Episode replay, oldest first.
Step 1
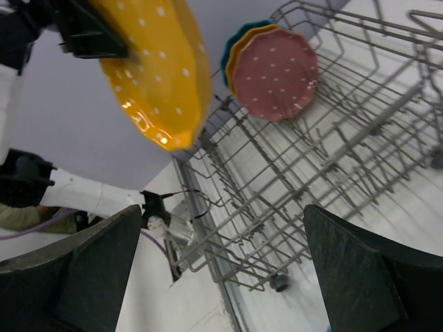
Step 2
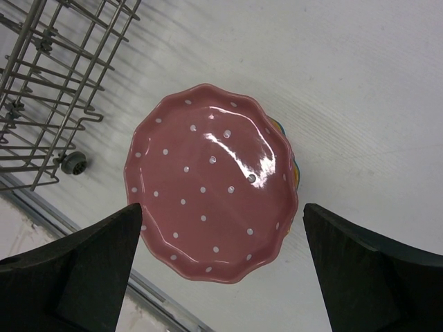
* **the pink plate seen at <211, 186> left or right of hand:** left
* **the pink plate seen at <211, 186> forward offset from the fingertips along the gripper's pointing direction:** 82mm
